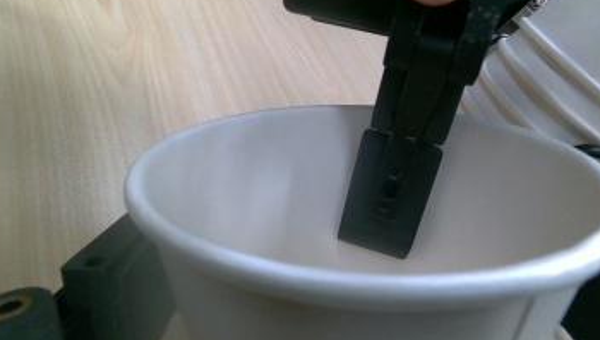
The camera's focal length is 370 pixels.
**What's the length of the vector from the spot at pixel 508,102 to the spot at pixel 138,282, in centimeters? Reply in plain English.**
Approximately 17.8cm.

**Which of the two, the spot at pixel 592,291 or the spot at pixel 35,102, is further from the camera? Reply in plain English.**
I think the spot at pixel 35,102.

**From where this photo was taken, how far away is the spot at pixel 360,78, in centimeters? Reply in plain English.**
It's roughly 39.1cm from the lens.

**If I'm looking through this camera, how far away is the spot at pixel 108,11, in centimeters? Reply in plain English.**
Roughly 25.2cm from the viewpoint.

**Any idea how far the spot at pixel 35,102 is from the spot at pixel 383,212, in centimeters? Reply in plain English.**
17.5cm or so.

**The spot at pixel 508,102: less than 30cm from camera? Return a boolean.**
true

